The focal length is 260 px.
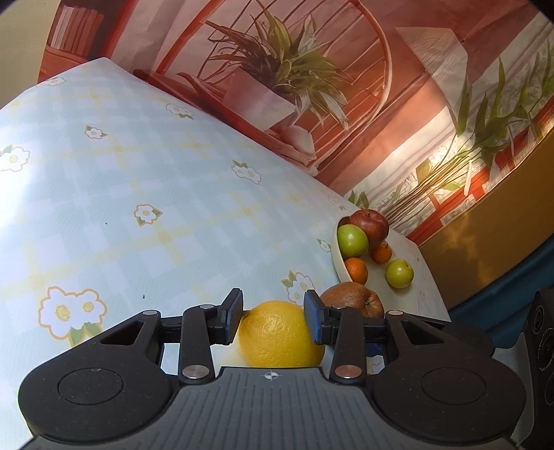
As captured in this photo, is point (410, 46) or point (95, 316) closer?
point (95, 316)

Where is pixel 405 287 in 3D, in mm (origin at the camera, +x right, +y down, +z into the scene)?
(218, 87, 372)

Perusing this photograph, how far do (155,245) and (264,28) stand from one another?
41.3 centimetres

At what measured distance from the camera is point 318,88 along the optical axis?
1.425 ft

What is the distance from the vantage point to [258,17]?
33.2 centimetres

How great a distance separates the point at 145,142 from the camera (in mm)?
241

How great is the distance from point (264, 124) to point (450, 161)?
503mm

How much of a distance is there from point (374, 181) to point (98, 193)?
0.613m

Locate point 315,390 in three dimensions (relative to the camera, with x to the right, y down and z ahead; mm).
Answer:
(11, 38, 53)

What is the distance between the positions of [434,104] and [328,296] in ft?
1.693

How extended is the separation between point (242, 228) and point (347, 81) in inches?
14.82

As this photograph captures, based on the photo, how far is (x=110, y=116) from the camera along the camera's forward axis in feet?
0.749

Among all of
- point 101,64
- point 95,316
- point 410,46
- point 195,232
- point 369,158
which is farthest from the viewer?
point 369,158

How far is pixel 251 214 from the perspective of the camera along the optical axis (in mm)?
280

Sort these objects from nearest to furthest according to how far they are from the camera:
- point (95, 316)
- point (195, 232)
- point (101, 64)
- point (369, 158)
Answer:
point (95, 316) < point (195, 232) < point (101, 64) < point (369, 158)

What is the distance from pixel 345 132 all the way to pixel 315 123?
0.070 meters

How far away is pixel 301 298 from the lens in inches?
9.80

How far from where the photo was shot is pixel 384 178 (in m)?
0.613

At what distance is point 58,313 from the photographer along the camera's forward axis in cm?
10.9

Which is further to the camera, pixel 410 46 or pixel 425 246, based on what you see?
pixel 425 246

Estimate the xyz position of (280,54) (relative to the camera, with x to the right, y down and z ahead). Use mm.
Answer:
(17, -324, 387)

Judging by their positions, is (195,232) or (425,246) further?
(425,246)

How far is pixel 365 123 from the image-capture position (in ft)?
1.618
